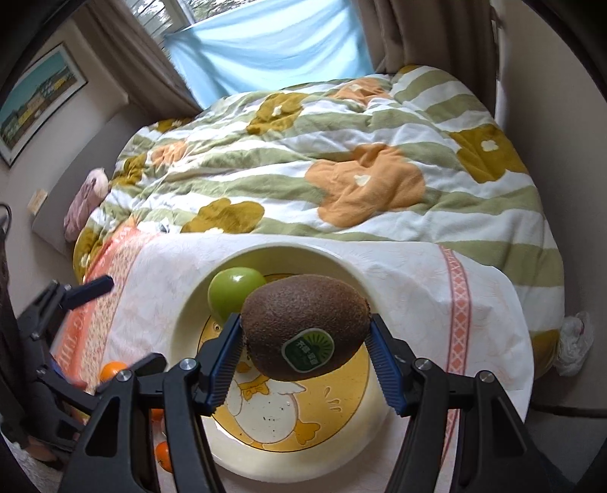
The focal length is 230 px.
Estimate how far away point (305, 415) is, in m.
0.152
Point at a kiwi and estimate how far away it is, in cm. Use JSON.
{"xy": [306, 324], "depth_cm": 9.0}
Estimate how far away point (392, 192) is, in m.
0.448
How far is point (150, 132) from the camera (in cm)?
101.5
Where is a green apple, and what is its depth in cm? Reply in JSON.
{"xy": [232, 284], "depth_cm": 17.2}
